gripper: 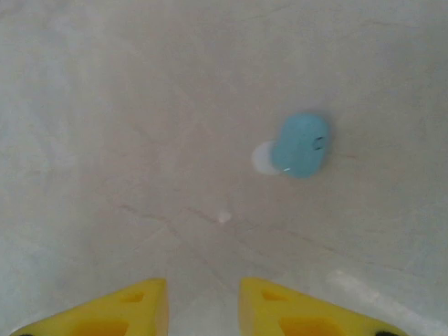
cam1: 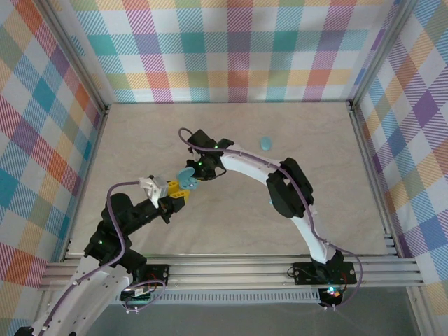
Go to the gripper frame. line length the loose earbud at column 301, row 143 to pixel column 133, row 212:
9.5 cm
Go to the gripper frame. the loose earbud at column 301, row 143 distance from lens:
11.6 cm
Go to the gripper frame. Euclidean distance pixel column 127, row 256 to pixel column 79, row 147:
6.2 cm
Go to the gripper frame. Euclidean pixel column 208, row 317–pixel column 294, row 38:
12.6 cm
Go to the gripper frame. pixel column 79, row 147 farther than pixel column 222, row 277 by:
2.4 cm
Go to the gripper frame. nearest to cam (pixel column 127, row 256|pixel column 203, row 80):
pixel column 203, row 80
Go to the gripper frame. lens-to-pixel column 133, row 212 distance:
17.4 cm
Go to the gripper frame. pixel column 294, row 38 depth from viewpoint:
12.1 cm
